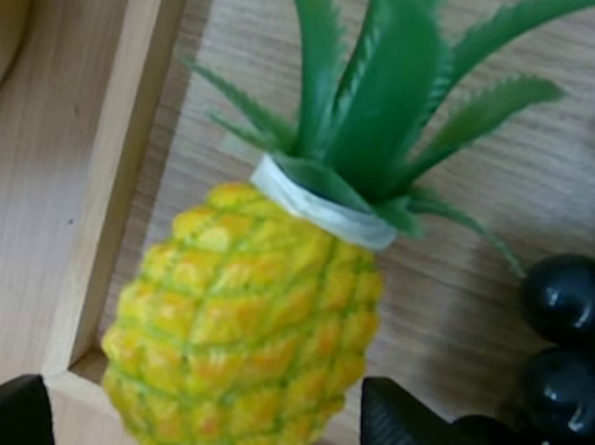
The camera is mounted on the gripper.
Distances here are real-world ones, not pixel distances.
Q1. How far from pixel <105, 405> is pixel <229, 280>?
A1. 8.7 cm

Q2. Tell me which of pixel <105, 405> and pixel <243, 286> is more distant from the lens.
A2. Pixel <105, 405>

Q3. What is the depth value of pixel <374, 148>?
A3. 10.6 cm

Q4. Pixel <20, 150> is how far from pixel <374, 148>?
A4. 12.9 cm

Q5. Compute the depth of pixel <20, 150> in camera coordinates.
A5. 18.0 cm

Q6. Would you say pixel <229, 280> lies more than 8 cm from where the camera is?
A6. Yes

